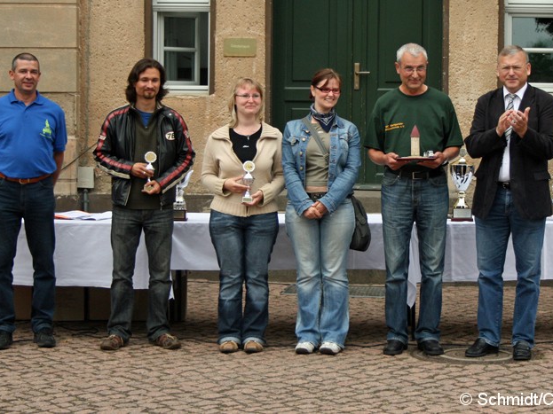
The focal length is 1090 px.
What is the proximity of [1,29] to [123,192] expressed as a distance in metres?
4.69

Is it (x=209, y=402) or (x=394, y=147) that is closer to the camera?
(x=209, y=402)

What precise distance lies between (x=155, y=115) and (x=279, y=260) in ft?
4.42

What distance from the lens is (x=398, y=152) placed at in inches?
274

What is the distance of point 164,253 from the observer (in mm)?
7328

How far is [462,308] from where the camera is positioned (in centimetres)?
917

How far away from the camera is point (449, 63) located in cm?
1128

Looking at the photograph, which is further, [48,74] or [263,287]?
[48,74]

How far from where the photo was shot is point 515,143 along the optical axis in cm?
677

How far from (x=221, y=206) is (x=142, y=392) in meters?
1.61

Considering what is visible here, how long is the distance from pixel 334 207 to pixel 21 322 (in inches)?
110

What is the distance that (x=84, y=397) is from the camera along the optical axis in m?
5.91

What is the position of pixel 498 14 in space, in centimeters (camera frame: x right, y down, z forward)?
(229, -199, 1124)

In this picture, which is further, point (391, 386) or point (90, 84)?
point (90, 84)

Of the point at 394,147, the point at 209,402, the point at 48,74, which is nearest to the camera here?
the point at 209,402

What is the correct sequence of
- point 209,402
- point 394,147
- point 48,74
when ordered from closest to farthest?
point 209,402 → point 394,147 → point 48,74

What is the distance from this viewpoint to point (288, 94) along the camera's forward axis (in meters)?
11.6

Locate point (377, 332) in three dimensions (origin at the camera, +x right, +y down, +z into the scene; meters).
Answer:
(0.73, 0.92, 7.90)

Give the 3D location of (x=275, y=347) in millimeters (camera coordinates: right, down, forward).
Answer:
(-6, 948, 7344)

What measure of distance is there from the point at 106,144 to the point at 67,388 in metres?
1.86

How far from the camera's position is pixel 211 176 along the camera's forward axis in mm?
7261

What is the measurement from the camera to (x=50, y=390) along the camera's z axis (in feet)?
19.9

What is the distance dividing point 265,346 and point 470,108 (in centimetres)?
488
